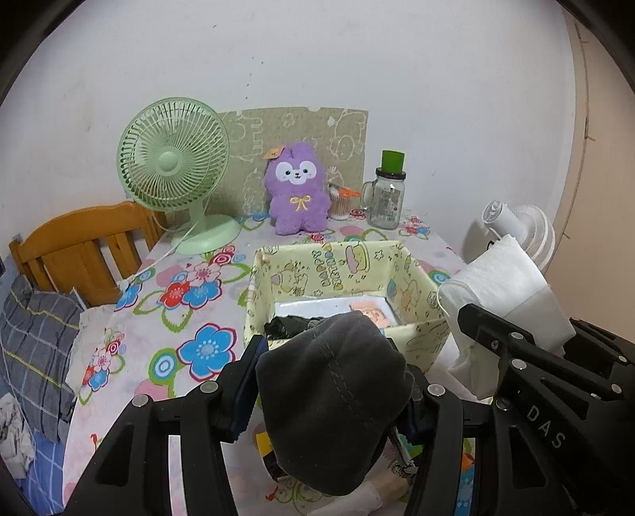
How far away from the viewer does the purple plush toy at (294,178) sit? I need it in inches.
19.8 in

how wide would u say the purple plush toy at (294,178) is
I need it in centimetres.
12.4 cm

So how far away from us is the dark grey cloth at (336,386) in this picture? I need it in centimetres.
7.6 cm

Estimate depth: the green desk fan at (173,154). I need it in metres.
0.309 m

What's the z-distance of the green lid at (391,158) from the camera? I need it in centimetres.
48.0 cm

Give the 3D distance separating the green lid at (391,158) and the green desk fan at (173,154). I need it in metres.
0.439 m

